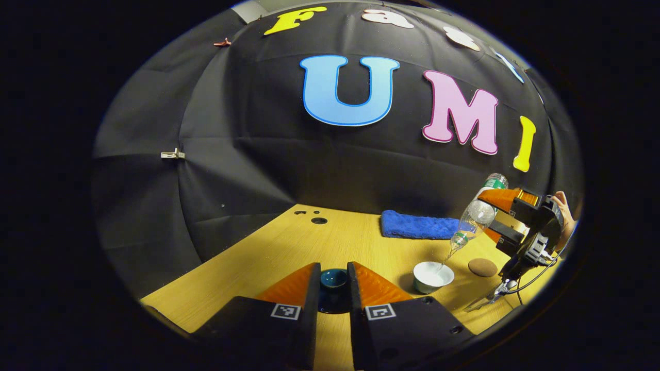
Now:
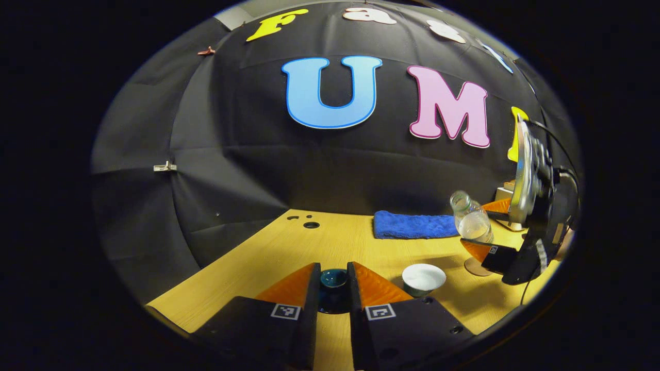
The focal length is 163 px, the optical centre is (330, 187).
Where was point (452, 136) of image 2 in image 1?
[463, 141]
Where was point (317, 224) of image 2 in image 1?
[325, 220]
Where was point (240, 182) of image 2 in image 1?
[248, 174]
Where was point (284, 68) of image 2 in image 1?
[303, 63]
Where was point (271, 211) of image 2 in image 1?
[279, 205]
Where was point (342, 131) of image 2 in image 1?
[356, 129]
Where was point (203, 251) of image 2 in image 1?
[206, 243]
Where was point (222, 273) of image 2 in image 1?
[227, 266]
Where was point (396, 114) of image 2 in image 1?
[410, 116]
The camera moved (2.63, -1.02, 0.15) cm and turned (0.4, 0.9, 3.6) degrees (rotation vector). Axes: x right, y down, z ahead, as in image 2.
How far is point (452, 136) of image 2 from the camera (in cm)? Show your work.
In image 1: (463, 141)
Lens distortion: too large to triangulate
Depth by eye ≈ 42.1 cm
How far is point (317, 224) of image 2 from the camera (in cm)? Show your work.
In image 1: (325, 220)
Lens distortion: too large to triangulate
Depth by eye ≈ 56.1 cm
